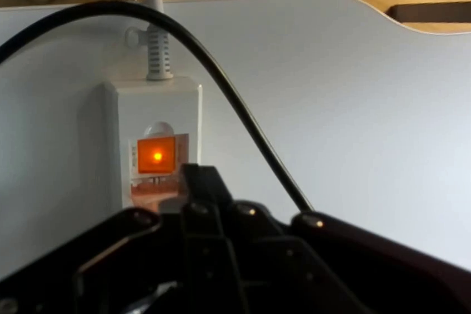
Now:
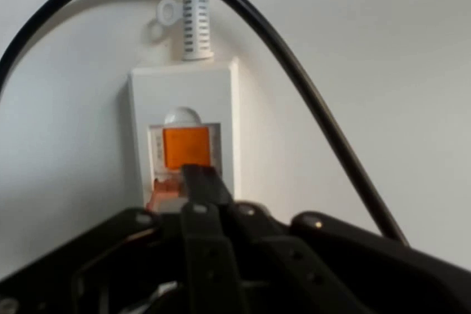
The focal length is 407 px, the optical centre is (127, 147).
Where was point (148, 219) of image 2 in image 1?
on the gripper
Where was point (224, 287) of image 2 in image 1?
on the gripper
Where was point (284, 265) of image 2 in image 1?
on the gripper
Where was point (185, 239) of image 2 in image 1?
on the gripper
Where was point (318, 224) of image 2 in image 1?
on the gripper
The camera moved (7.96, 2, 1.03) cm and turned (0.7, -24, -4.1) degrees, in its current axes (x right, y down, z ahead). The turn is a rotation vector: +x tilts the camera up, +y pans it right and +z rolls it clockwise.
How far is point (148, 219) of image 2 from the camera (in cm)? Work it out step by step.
In image 1: it moves with the camera, so can't triangulate
Depth by eye ≈ 12.0 cm
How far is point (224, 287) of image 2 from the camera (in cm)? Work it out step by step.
In image 1: it moves with the camera, so can't triangulate
Depth by eye ≈ 8.6 cm
